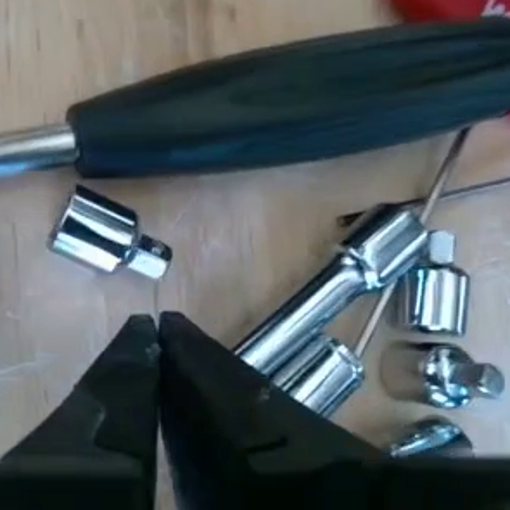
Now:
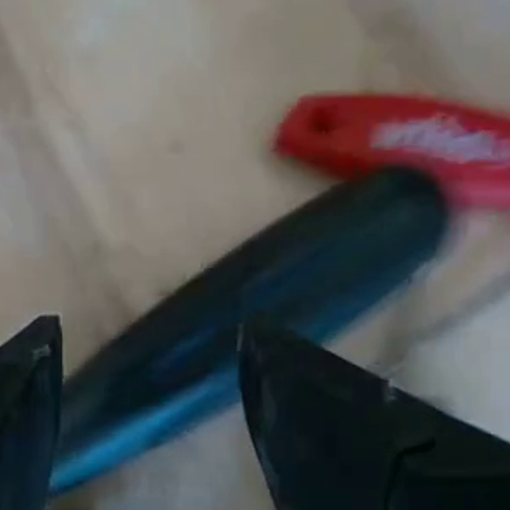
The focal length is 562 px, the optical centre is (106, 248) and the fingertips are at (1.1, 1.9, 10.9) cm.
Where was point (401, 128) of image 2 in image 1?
[501, 10]
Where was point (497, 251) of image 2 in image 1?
out of view
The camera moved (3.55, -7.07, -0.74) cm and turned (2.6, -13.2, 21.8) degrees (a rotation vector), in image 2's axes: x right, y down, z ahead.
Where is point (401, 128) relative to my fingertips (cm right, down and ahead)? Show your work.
Match in image 1: (501, 10)
Lens distortion: small
Corrected for the turn = (501, 10) rotated by (-2.6, 13.2, -21.8) degrees = (572, -180)
Disparity in y = -180 - 128 = -308 px
Pixels from centre = -180 - 248 = -428 px
Depth = (focal length * move down - pixels from centre * move ahead) / disparity = (562 * (-7.07) - (-428) * (-0.74)) / (-308) = (-3973.34 - 316.72) / (-308) = -4290.06 / (-308) = 13.9 cm
Right of the camera = (x - centre x) * depth / focal length = (401 - 106) * 13.9 / 562 = 7.3 cm
Down from the camera = (y - centre y) * depth / focal length = (128 - 248) * 13.9 / 562 = -3.0 cm
Offset = (right, down, depth) - fingertips = (7.3, -3.0, 13.9) - (1.1, 1.9, 10.9) = (6.2, -4.9, 3.0) cm
If I closed now, would that point be between the fingertips? no
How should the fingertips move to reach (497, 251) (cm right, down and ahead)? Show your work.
Match in image 1: out of view, so can't triangulate
Depth by eye: about 14.3 cm
Right of the camera = (x - centre x) * depth / focal length = (497 - 106) * 14.3 / 562 = 9.9 cm
Down from the camera = (y - centre y) * depth / focal length = (251 - 248) * 14.3 / 562 = 0.1 cm
Offset = (right, down, depth) - fingertips = (9.9, 0.1, 14.3) - (1.1, 1.9, 10.9) = (8.8, -1.8, 3.4) cm
If I closed now, would that point be between the fingertips? no
